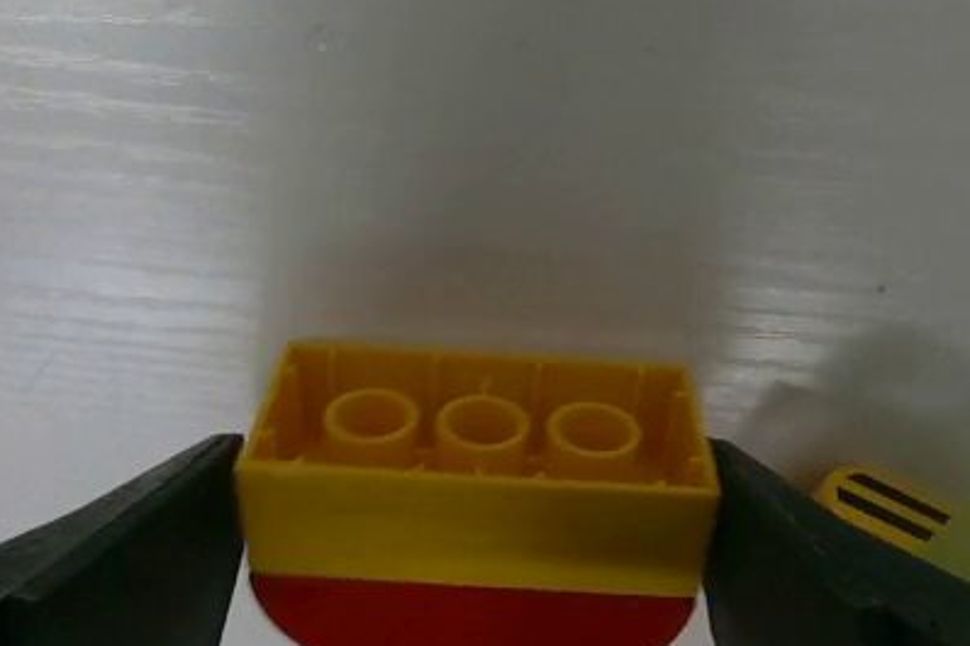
> I want to know how far the yellow lego at [410, 466] is from the camera. (in inches) A rough figure will do. Answer in JSON.
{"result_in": 5}
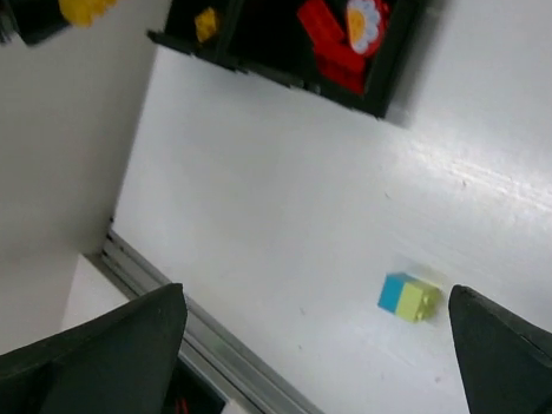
> I want to know how far the red lego at [316, 18] is from the camera. (in inches) A rough figure will do. Answer in JSON.
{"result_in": 19}
